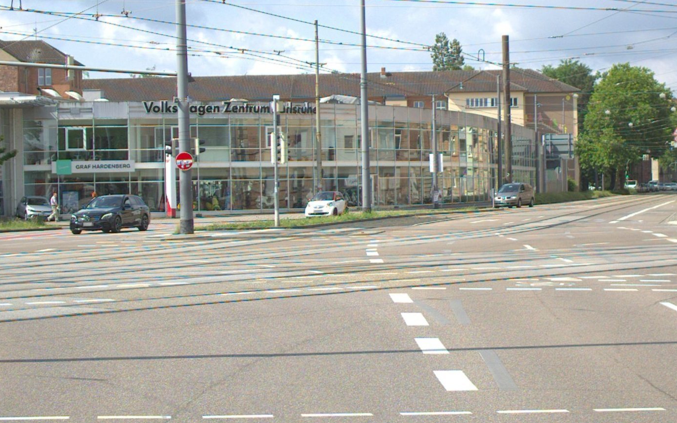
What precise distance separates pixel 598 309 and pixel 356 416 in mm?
9841

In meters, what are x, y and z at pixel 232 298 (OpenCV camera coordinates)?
(-1.44, 1.17, 22.86)

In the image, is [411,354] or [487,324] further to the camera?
[487,324]

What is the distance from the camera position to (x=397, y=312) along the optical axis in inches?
806

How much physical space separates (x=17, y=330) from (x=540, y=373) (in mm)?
6296

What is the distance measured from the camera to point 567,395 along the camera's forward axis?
13126 millimetres

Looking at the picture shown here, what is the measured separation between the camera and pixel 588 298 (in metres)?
22.9

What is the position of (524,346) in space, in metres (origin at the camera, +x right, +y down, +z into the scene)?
(1.89, 1.36, 17.07)

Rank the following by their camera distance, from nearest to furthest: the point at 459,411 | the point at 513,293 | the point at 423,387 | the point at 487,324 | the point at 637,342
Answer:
the point at 459,411
the point at 423,387
the point at 637,342
the point at 487,324
the point at 513,293

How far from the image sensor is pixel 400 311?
68.3 feet

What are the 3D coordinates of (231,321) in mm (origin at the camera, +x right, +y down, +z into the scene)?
(-1254, 1274, 19685)

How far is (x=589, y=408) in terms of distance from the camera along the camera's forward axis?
12368mm

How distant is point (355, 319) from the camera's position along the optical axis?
65.3 ft

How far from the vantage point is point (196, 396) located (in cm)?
1322

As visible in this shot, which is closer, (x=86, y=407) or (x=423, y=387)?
(x=86, y=407)

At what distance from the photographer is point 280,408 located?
12.3 m

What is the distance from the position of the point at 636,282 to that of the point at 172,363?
39.3 feet

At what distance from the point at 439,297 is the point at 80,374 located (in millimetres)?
9156

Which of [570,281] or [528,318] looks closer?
[528,318]

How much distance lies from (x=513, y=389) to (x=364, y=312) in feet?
23.3

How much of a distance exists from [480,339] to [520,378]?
3504 mm

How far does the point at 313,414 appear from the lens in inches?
474

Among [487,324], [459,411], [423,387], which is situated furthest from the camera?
[487,324]
